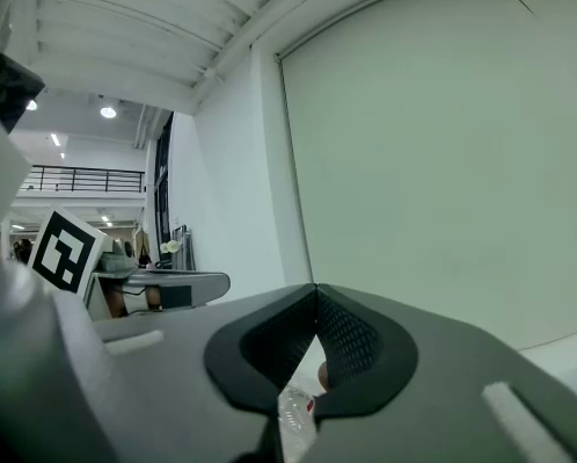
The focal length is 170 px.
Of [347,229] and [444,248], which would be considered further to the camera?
[347,229]

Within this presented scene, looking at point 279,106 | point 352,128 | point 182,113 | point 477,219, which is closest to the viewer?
point 477,219

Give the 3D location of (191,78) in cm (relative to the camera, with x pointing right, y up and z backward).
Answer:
(-106.4, 147.3, -129.0)

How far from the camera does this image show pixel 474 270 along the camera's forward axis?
1.421ft

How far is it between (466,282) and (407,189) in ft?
1.447

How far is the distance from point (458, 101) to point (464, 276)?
0.696 metres

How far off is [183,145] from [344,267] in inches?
84.34

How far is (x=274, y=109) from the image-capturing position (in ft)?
2.919

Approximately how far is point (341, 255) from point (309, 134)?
66.7cm

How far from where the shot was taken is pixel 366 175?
2.245 ft

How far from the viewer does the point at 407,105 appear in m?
0.504

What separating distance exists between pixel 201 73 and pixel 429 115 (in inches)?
78.66

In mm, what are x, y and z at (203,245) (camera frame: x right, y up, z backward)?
(-750, -135, -1524)

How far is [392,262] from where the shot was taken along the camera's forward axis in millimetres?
661

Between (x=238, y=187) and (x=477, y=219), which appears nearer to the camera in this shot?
(x=477, y=219)

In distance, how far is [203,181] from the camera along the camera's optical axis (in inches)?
56.47

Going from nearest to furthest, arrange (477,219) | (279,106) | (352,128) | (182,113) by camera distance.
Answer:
(477,219)
(352,128)
(279,106)
(182,113)

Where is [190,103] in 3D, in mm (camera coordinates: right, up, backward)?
(-1116, 1300, -1495)

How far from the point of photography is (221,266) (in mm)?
1336

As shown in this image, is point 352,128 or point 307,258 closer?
point 352,128

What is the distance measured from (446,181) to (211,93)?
196.4cm

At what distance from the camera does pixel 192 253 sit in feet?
5.670

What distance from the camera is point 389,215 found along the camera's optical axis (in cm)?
64.3
